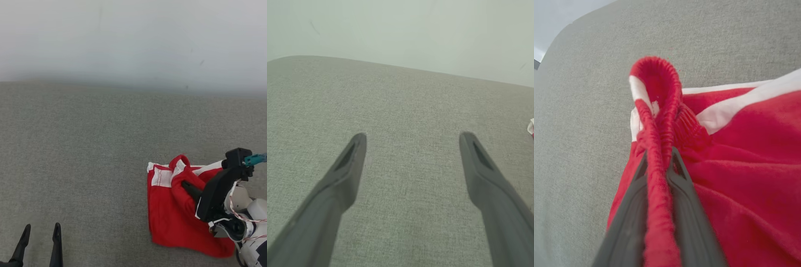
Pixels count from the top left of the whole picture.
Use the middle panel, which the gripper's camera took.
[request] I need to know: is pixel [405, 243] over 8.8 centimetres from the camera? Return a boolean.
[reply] true
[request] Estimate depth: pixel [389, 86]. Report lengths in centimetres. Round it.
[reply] That's 38 centimetres.
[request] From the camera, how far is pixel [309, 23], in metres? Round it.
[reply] The depth is 0.63 metres.
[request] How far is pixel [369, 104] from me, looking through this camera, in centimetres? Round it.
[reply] 33 centimetres or so.
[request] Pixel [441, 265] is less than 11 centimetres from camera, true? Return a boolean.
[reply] false
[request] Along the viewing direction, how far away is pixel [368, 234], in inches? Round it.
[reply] I'd say 7 inches.
